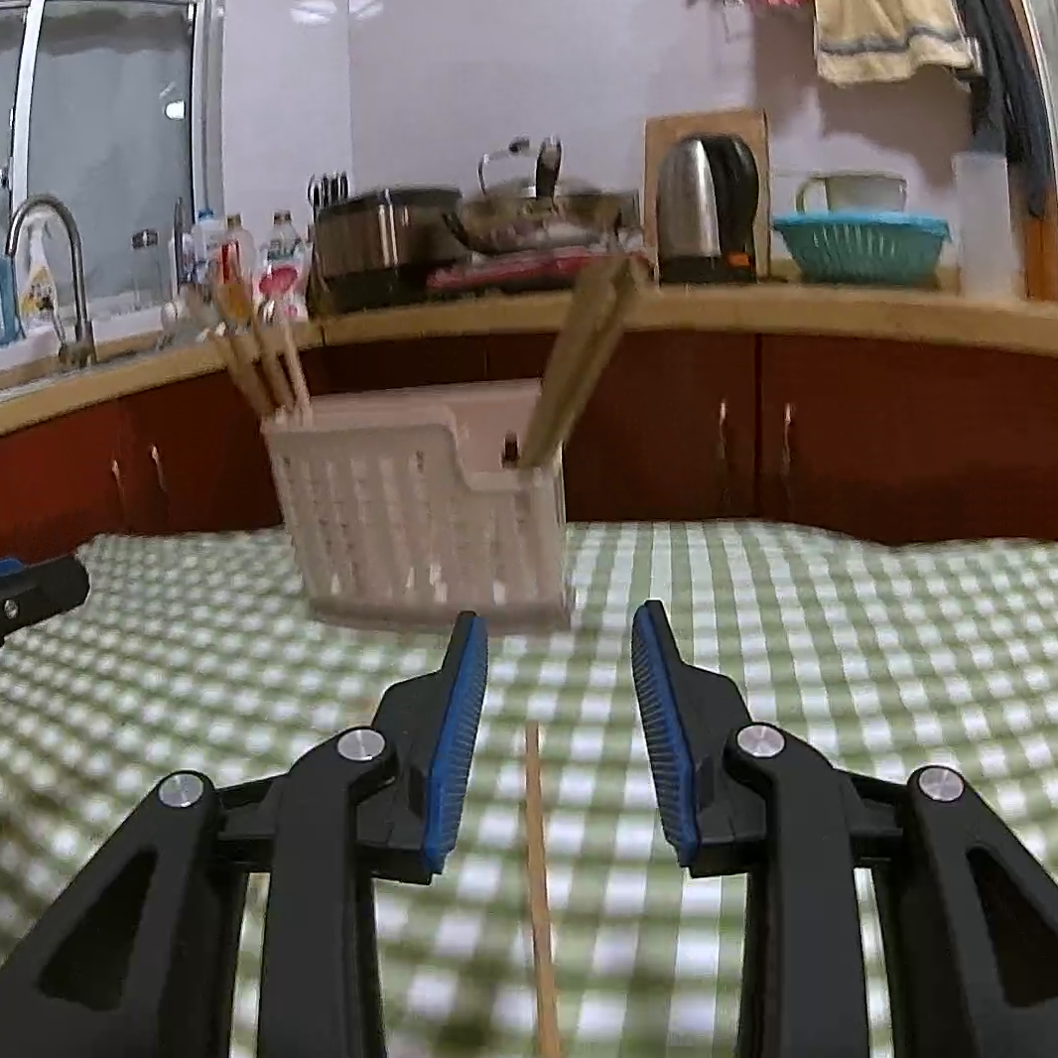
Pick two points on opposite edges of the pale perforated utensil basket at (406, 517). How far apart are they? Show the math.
Physical size ≈ 15.0 cm
Opposite edges: (408, 390), (423, 625)
Size in pixels = √((423 − 408)² + (625 − 390)²) = 235 px
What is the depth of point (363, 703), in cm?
31.2
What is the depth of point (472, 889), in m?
0.193
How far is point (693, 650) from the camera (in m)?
0.340
